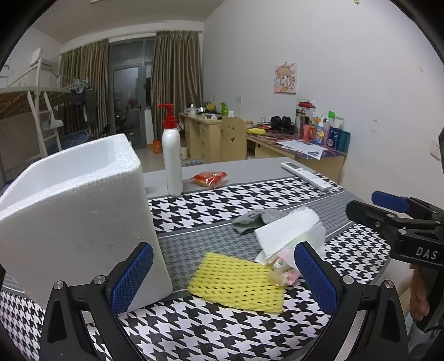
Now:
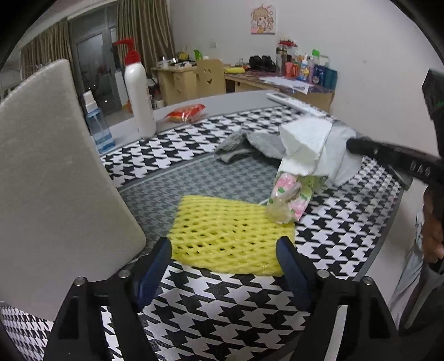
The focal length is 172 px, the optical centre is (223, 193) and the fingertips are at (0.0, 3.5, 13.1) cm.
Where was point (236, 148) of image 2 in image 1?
[251, 224]
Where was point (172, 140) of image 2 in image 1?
[196, 202]
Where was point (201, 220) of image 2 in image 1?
[217, 272]
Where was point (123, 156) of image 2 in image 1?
[152, 208]
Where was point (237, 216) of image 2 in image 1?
[244, 273]
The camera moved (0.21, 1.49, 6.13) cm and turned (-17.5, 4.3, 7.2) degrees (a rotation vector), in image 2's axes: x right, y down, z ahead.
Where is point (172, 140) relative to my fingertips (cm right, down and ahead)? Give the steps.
Same point in image 1: (196, 202)
Lens distortion: too large to triangulate
Estimated depth ≈ 27.9 cm
Right of the camera ≈ -8.9 cm
Down from the camera ≈ -9.3 cm
From the fingertips = (right, down, depth) - fingertips = (-8.9, -9.3, 27.9) - (0.0, 3.5, 13.1) = (-8.9, -12.8, 14.8) cm
Between the fingers? no
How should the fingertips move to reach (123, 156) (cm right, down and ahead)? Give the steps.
Same point in image 1: (152, 208)
Lens distortion: too large to triangulate
Estimated depth ≈ 25.5 cm
Right of the camera ≈ -17.4 cm
Down from the camera ≈ -6.4 cm
From the fingertips = (right, down, depth) - fingertips = (-17.4, -6.4, 25.5) - (0.0, 3.5, 13.1) = (-17.4, -9.9, 12.4) cm
Between the fingers? no
